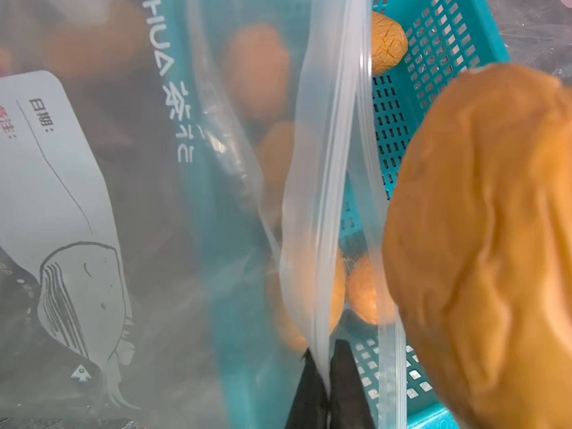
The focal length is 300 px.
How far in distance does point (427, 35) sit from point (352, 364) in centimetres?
30.7

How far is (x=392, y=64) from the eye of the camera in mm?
292

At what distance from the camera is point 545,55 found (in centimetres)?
31.3

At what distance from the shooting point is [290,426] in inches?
2.72

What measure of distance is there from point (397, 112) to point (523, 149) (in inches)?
11.80

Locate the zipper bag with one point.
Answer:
[321, 167]

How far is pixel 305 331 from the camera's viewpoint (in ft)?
0.305

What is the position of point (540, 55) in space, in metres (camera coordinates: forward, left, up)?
(0.314, -0.308, 0.180)

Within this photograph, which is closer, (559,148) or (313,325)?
(559,148)

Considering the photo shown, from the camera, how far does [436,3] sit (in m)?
0.260

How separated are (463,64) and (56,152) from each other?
30.8 centimetres

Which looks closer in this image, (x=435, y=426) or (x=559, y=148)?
(x=559, y=148)

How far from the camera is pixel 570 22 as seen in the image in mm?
311

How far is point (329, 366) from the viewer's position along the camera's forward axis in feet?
0.276

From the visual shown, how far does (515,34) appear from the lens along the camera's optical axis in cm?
32.0

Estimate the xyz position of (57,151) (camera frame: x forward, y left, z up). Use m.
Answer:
(0.190, 0.126, 0.034)

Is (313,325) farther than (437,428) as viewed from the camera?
No

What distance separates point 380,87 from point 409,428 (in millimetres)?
288
